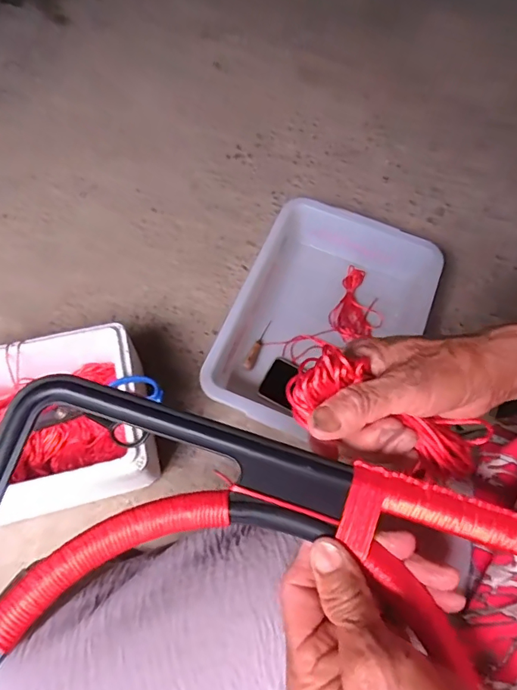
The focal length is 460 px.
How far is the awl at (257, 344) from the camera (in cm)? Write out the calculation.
Edge pixels: (269, 321), (247, 370)
Real size ≈ 9.4 cm
Size in the image = √((269 - 247)² + (370 - 321)²) = 54 px
Depth = focal length × real size / size in the image = 460 × 9.4 / 54 = 80.1 cm
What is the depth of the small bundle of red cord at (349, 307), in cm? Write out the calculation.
Edge pixels: (350, 266), (367, 338)
Real size ≈ 13.7 cm
Size in the image = √((367 - 350)² + (338 - 266)²) = 74 px
Depth = focal length × real size / size in the image = 460 × 13.7 / 74 = 85.2 cm
